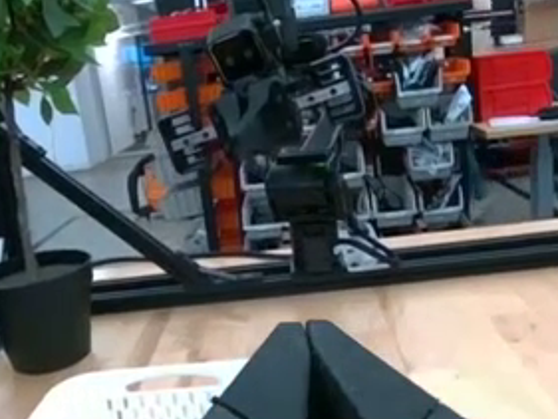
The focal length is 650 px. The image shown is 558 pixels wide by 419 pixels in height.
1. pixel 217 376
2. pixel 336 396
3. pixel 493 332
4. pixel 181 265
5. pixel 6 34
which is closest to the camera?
pixel 336 396

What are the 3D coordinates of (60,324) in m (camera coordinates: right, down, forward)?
(-0.199, 0.105, 0.571)

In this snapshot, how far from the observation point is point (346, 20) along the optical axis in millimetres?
2077

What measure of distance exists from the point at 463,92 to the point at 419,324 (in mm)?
1683

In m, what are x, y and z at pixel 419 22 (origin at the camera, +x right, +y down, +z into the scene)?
(0.442, -0.590, 2.101)

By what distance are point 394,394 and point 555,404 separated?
0.428m

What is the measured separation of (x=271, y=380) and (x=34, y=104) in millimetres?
532

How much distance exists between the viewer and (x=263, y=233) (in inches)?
90.05

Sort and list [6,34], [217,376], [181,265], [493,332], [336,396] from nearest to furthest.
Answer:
1. [336,396]
2. [217,376]
3. [6,34]
4. [493,332]
5. [181,265]

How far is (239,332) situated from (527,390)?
0.265 meters

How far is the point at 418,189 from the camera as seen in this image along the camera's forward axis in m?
2.213

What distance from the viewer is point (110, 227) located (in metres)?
0.691

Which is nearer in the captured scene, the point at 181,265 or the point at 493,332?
the point at 493,332

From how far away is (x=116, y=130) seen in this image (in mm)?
4221

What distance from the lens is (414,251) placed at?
751mm

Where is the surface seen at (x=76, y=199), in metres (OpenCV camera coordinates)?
(-0.218, -0.010, 0.681)

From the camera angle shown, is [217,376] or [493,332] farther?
[493,332]

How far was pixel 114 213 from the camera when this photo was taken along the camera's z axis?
2.272 feet

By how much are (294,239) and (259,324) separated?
0.131 metres

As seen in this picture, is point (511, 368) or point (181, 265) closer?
point (511, 368)

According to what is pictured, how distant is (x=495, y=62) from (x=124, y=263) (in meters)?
1.781

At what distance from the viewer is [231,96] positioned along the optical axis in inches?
21.73

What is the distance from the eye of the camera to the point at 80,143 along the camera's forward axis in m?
4.141
